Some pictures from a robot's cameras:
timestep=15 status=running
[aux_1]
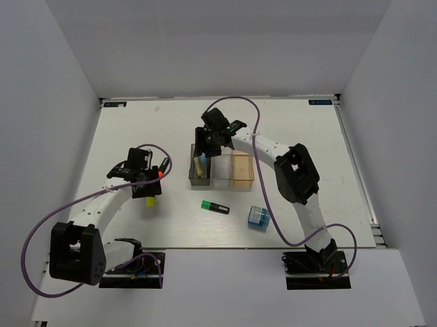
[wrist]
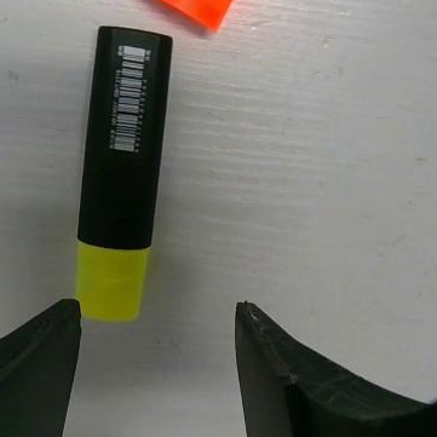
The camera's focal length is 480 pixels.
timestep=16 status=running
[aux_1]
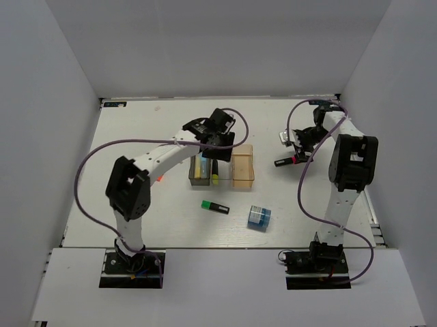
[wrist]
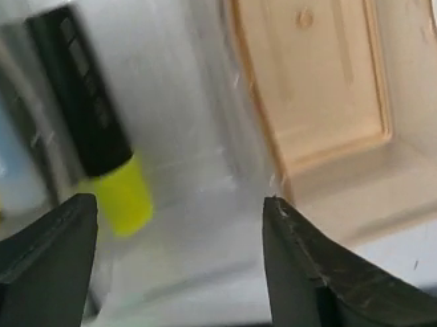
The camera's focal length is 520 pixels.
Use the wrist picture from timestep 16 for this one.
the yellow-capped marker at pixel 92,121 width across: 2cm
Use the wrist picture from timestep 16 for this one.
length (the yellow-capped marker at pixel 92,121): 10cm
